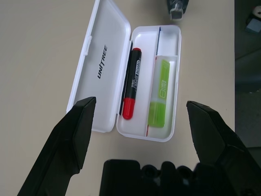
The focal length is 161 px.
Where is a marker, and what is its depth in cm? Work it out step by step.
Location: (133, 84)
Opposite edges: (126, 119), (136, 47)
Apparent span = √((136 - 126)² + (119 - 47)²) = 73 px
Physical span ≈ 12.6 cm
Depth = focal length × physical span / apparent span = 161 × 12.6 / 73 = 27.8 cm
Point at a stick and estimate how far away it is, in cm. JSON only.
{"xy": [160, 95], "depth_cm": 24.3}
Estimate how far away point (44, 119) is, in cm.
30.2
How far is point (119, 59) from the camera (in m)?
0.277
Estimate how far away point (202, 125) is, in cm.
9.6
